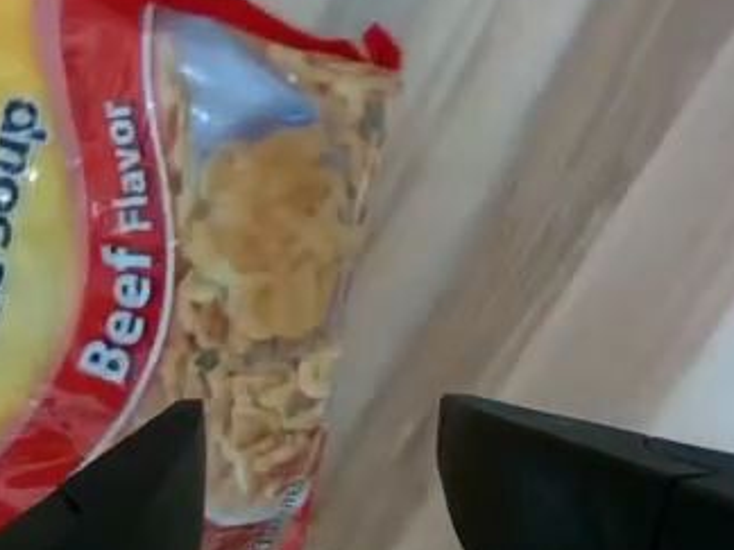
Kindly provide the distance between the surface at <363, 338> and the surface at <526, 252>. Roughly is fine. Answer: 0.04 m
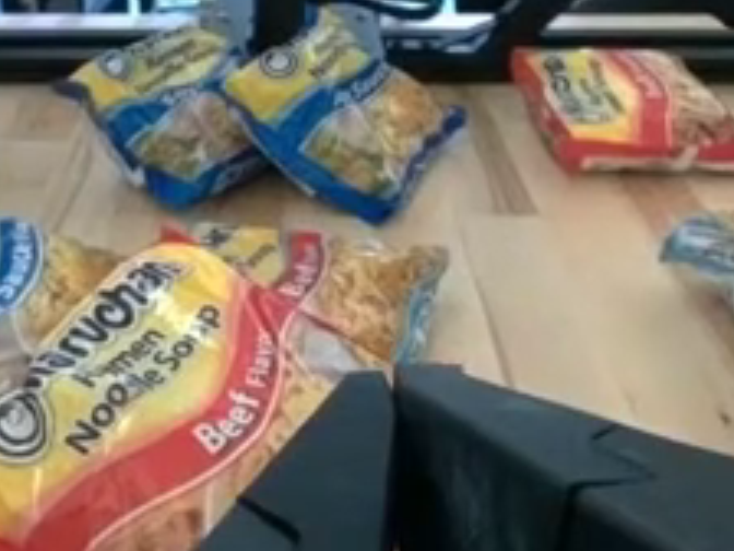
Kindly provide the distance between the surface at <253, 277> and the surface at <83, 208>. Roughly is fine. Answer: 0.18 m
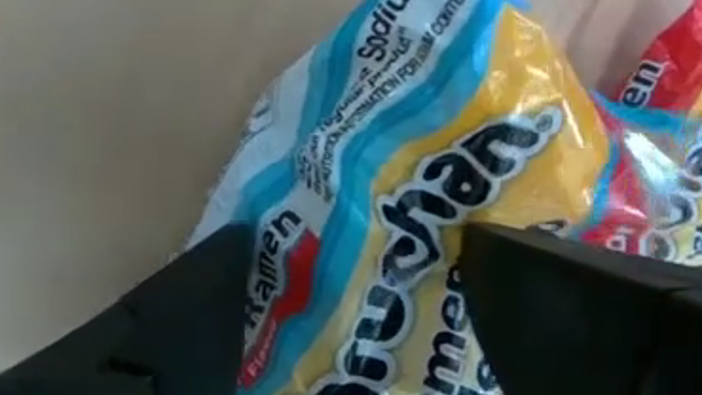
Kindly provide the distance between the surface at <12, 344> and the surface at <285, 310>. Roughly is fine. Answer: 0.05 m
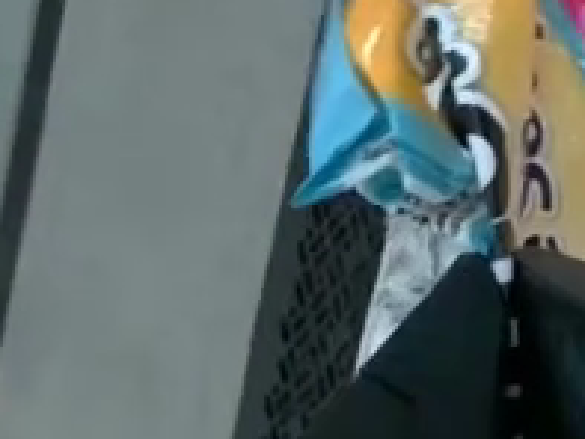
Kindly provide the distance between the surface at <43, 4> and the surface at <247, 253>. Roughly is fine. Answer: 0.60 m
